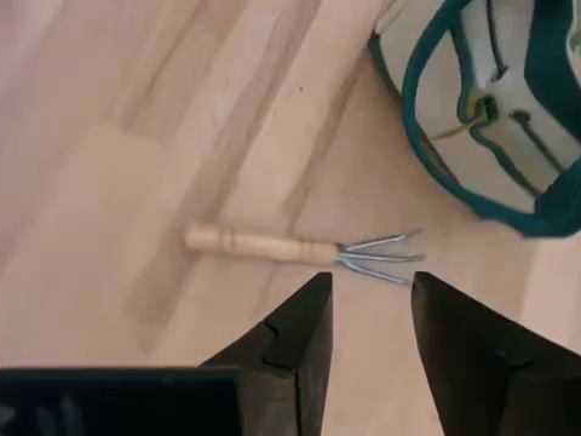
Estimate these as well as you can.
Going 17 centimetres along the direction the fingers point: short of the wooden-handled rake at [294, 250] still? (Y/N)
N

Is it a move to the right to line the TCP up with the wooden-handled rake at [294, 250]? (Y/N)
N

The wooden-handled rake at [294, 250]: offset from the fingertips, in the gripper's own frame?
left by 3.4 centimetres, then down by 4.8 centimetres, then forward by 12.8 centimetres

